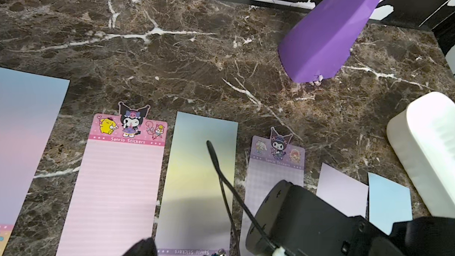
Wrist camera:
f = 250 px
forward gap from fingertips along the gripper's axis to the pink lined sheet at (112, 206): 16 cm
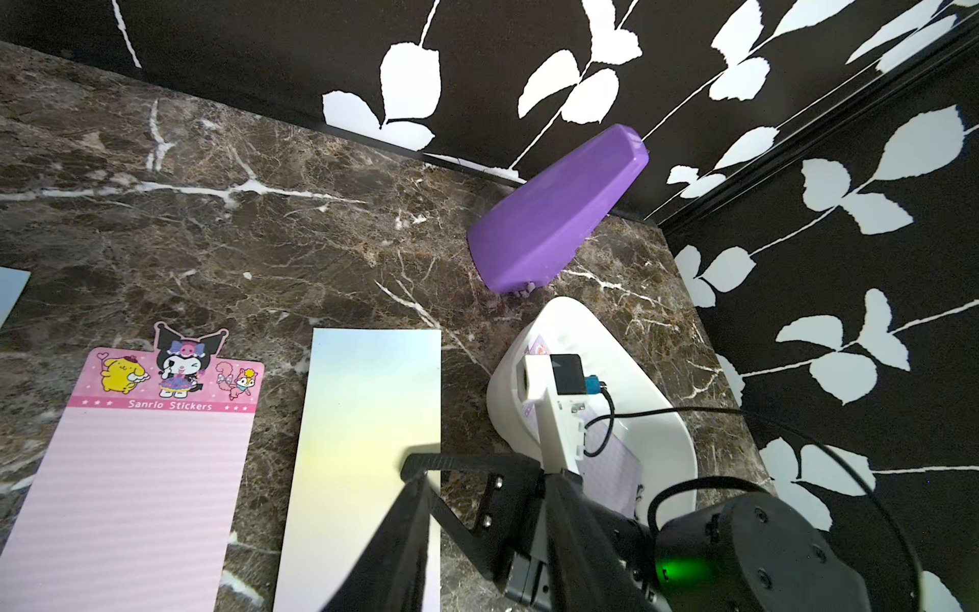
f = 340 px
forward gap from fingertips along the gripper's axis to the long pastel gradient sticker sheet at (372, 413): 11 cm
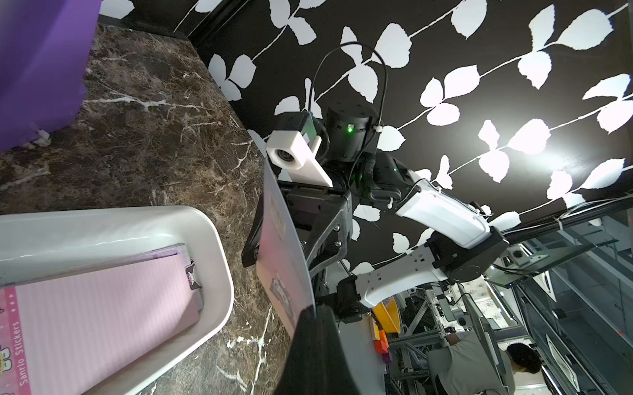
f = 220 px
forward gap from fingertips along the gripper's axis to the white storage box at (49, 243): 12 cm
